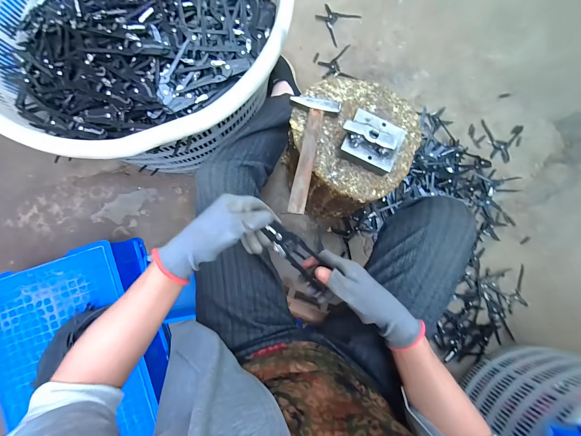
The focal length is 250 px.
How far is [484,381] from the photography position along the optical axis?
0.66m

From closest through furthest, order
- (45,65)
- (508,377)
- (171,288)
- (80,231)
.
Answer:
(171,288)
(45,65)
(508,377)
(80,231)

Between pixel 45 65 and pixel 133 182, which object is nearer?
pixel 45 65

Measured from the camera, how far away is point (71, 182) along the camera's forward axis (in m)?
0.76

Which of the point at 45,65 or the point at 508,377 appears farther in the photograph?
the point at 508,377

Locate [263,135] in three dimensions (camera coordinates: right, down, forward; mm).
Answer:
(-63, -191, 590)

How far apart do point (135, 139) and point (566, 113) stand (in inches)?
51.13

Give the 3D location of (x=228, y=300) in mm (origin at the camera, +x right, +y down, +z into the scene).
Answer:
(-105, 140, 431)

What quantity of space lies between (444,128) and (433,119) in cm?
4.3

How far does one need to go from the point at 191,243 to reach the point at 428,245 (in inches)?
13.24

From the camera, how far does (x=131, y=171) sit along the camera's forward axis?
78.6cm

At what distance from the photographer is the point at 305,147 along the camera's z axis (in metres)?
0.44

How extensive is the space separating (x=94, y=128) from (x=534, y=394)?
3.346 ft

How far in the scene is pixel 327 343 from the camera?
16.66 inches

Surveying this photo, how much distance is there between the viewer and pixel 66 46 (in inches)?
19.86

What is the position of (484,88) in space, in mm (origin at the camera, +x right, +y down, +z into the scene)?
(645, -428, 847)

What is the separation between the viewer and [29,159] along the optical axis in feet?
2.50

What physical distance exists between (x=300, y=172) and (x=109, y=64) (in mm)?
407

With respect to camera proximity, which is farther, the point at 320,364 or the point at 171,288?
the point at 320,364

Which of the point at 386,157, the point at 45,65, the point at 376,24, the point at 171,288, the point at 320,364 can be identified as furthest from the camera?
the point at 376,24

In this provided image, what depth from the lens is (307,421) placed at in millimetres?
244

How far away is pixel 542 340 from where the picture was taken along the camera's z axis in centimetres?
73.9

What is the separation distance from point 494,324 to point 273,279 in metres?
0.71
